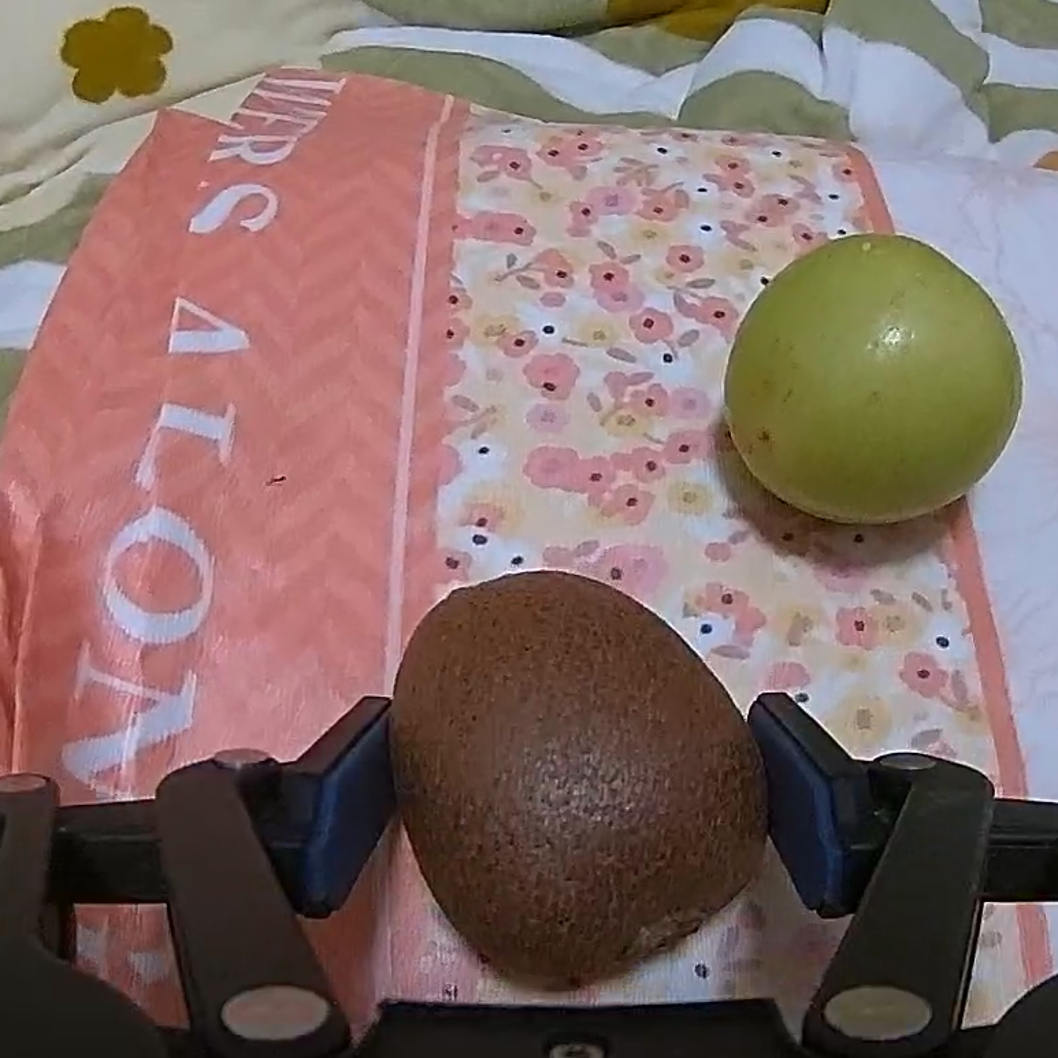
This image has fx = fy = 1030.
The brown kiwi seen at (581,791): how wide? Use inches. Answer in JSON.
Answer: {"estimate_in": 1.9}
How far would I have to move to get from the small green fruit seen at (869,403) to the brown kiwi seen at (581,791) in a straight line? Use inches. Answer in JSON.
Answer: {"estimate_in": 3.3}
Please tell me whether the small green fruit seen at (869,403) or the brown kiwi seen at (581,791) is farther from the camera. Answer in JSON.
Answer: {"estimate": "small green fruit"}
